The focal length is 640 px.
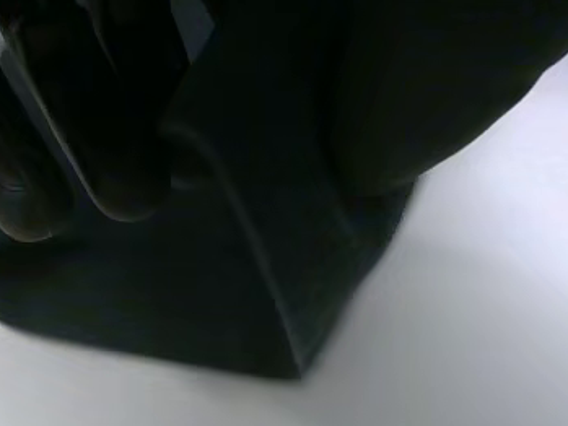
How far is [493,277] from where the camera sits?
0.628ft

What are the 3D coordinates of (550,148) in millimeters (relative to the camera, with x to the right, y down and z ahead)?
(79, -19, 203)

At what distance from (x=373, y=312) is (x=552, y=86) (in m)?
0.09

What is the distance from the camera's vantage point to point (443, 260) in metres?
0.20

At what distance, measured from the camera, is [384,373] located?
18.9 cm

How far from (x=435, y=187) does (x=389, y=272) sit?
3.0cm

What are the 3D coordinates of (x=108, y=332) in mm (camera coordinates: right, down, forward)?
(-58, 40, 205)

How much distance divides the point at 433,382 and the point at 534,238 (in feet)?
0.17

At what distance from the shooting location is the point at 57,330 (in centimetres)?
21.4

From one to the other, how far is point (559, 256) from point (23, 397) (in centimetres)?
17.9

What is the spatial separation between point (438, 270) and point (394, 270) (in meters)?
0.01

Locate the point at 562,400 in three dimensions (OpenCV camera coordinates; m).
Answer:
(0.073, 0.050, 0.178)

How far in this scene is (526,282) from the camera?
0.19m

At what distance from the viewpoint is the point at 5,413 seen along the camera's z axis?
215 millimetres

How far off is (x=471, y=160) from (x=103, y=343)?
13.2cm

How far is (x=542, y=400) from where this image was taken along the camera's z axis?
0.585 feet

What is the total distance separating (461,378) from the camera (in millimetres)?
182

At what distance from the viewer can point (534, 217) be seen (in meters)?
0.20
